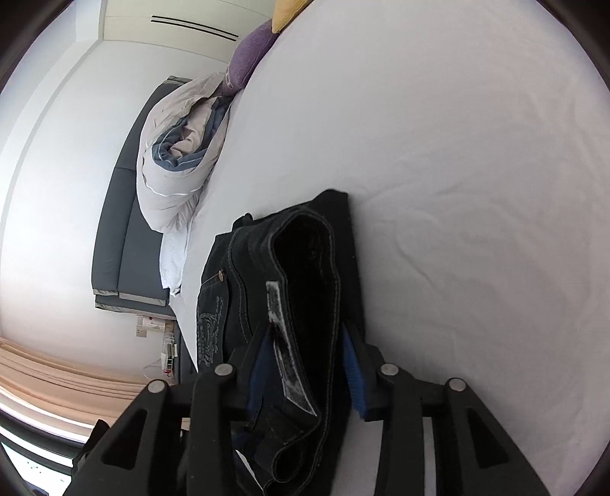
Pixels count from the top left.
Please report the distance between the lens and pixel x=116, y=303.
Approximately 1126 mm.
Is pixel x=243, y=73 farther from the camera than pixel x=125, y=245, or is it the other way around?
Pixel x=125, y=245.
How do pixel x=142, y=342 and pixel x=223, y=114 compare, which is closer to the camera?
Pixel x=223, y=114.
